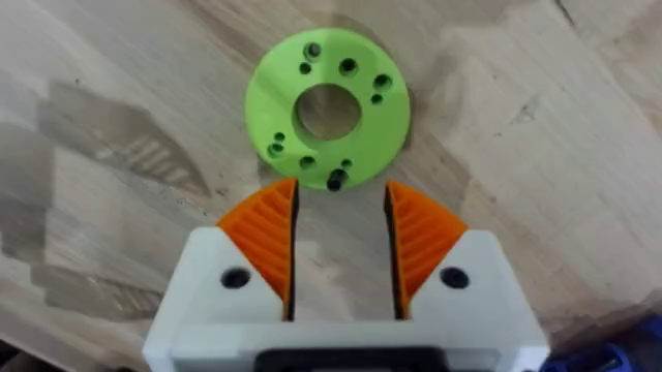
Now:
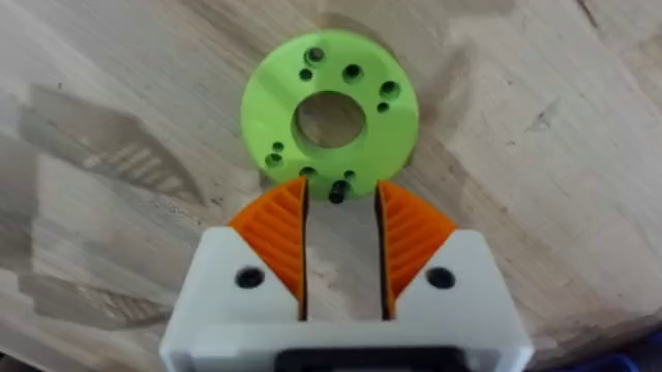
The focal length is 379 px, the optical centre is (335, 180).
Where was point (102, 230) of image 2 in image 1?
[112, 221]
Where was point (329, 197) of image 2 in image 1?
[327, 185]
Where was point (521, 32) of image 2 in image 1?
[504, 29]
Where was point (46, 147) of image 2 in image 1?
[62, 140]
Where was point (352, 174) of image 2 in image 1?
[348, 163]
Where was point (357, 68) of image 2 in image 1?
[352, 62]
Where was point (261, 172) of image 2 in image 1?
[263, 161]
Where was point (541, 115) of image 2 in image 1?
[525, 107]
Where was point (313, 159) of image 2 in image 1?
[312, 149]
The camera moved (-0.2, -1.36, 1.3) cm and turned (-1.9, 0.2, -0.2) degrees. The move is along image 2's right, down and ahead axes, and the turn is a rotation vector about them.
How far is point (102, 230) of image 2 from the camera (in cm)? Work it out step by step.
Match in image 1: (112, 221)
Lens distortion: small
Without the rotation = (112, 221) rotated by (1.9, -0.2, 0.2) degrees = (111, 208)
Shift in y = 208 - 230 = -22 px
Pixels from centre = 208 - 180 = 28 px
Depth = (focal length · move down - pixels from centre · move ahead) / shift = (379 · (-1.36) - 28 · 1.3) / (-22) = (-515.44 - 36.4) / (-22) = -551.84 / (-22) = 25.1 cm
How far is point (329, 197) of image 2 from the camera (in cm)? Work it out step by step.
Match in image 1: (327, 185)
Lens distortion: small
Without the rotation = (327, 185) rotated by (1.9, -0.2, 0.2) degrees = (326, 172)
Shift in y = 172 - 197 = -25 px
Pixels from centre = 172 - 180 = -8 px
Depth = (focal length · move down - pixels from centre · move ahead) / shift = (379 · (-1.36) - (-8) · 1.3) / (-25) = (-515.44 - (-10.4)) / (-25) = -505.04 / (-25) = 20.2 cm
